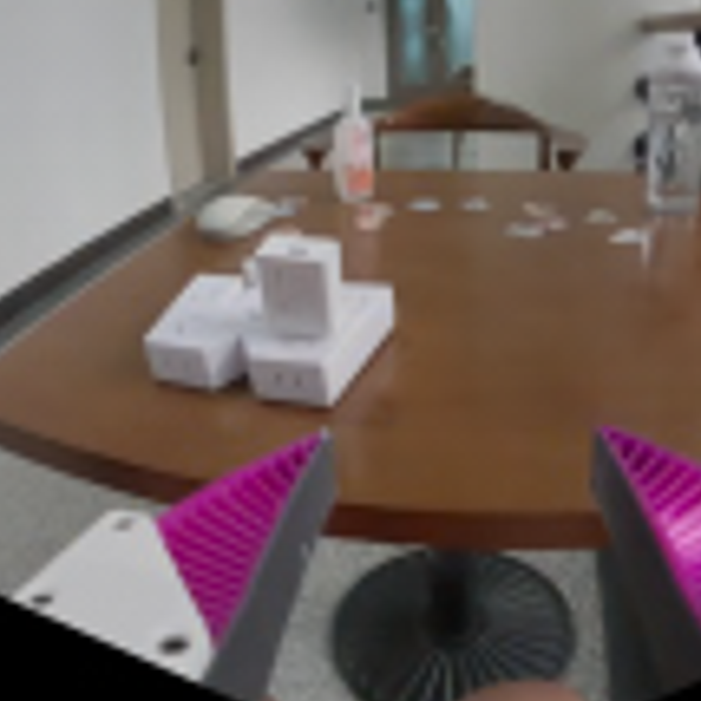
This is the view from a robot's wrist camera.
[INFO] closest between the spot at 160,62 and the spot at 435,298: The spot at 435,298
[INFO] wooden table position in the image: 533,402
